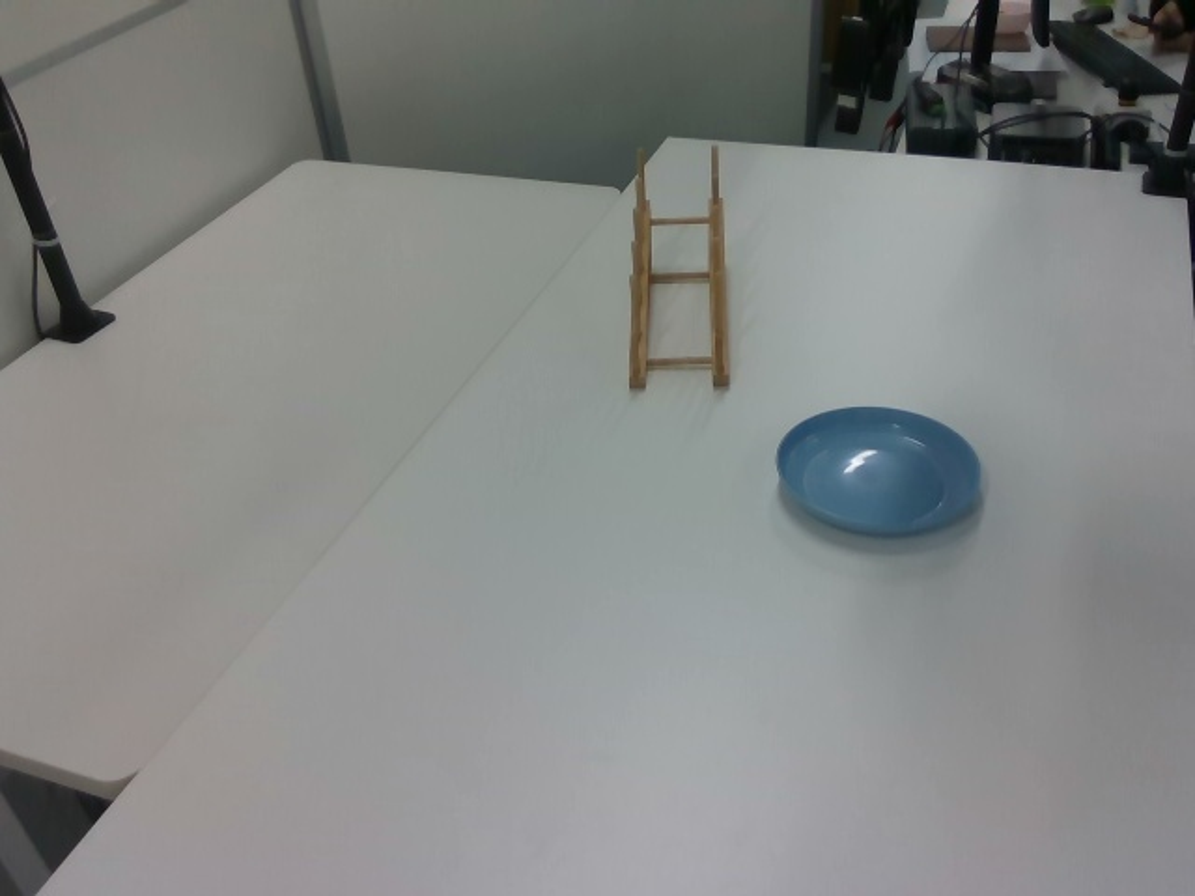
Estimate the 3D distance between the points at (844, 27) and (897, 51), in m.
0.115
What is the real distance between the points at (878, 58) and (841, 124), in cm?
6.2
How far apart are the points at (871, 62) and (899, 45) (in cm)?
7.1
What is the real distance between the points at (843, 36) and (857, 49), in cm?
1.7
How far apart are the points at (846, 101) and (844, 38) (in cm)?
6.1
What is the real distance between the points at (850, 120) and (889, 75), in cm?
10.0
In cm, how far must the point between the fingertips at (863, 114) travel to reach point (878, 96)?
4.4
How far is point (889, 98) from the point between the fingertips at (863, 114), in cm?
4.5
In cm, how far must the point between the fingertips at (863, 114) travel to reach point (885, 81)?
4.8
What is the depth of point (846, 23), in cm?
95.9
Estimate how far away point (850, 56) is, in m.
0.967
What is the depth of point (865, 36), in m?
0.953
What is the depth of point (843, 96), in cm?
100.3
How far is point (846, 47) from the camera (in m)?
0.967
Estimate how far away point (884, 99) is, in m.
1.089
